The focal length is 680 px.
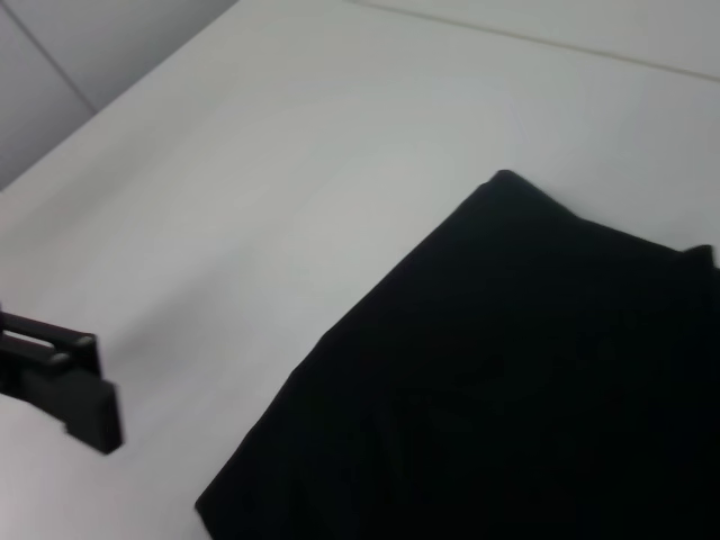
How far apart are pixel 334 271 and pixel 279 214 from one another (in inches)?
2.92

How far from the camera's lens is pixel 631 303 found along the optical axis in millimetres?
293

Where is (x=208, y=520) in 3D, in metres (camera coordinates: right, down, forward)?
(-0.068, 0.106, 0.294)

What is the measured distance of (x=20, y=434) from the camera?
390mm

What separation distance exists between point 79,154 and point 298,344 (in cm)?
35.3

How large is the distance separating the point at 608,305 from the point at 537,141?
12.3 cm

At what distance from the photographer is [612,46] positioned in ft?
1.34

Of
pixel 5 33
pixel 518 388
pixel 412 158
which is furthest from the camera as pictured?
pixel 5 33

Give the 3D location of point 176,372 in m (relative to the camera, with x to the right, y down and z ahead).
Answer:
(-0.104, 0.055, 0.374)

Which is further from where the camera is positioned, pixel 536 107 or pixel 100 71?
pixel 100 71

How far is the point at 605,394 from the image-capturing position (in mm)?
272

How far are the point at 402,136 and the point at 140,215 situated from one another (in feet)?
0.66

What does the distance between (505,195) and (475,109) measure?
0.08 meters

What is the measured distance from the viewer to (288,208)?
1.411 feet

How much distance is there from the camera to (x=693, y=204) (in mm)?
315

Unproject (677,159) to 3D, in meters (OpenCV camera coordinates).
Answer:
(0.152, -0.055, 0.335)

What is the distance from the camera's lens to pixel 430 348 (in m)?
0.32

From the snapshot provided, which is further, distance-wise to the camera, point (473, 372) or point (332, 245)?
point (332, 245)

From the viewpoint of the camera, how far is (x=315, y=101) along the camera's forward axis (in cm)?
50.0

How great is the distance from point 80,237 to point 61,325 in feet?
0.29

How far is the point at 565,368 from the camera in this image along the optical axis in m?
0.29

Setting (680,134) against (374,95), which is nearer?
(680,134)

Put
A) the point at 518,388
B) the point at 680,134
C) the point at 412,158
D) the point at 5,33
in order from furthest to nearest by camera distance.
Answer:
the point at 5,33 → the point at 412,158 → the point at 680,134 → the point at 518,388
